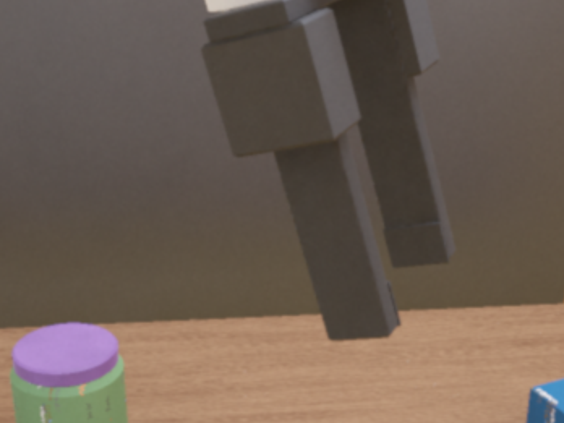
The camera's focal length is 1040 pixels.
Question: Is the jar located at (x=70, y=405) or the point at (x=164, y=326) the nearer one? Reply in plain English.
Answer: The nearer one is the jar located at (x=70, y=405).

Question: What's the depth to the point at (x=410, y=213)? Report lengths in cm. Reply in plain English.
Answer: The camera is 33.6 centimetres from the point at (x=410, y=213).

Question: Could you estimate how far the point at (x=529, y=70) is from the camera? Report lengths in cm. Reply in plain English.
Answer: Close to 117.4 centimetres.

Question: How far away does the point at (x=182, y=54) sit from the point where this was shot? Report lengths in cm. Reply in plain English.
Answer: Close to 113.0 centimetres.

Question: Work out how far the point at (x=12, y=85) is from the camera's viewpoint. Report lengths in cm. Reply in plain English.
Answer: The camera is 112.5 centimetres from the point at (x=12, y=85).

